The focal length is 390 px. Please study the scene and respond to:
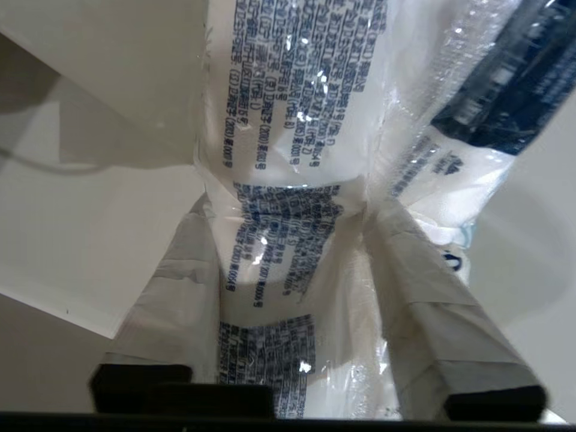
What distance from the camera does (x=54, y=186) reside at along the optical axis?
0.315 meters

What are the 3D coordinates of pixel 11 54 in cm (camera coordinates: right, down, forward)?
(-19.6, -11.5, 26.9)

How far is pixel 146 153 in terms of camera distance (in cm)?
32.4

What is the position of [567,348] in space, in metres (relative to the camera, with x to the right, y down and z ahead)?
(0.204, 0.097, 0.300)

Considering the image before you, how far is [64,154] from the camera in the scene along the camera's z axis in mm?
306

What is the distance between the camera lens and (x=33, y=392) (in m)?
0.282

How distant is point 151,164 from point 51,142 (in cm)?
7.8

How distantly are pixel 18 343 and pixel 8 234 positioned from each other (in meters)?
0.091

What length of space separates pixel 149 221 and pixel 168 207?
0.022 m

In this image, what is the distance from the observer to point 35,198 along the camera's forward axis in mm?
315

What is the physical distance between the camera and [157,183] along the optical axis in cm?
33.7

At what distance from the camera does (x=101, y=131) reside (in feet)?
1.004

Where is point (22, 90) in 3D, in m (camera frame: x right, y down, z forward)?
(-0.196, -0.093, 0.279)

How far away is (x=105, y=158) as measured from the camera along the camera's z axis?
0.316 metres

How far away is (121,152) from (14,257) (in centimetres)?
13.7

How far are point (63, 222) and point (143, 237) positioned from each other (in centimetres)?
6.8

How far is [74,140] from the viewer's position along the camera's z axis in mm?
304
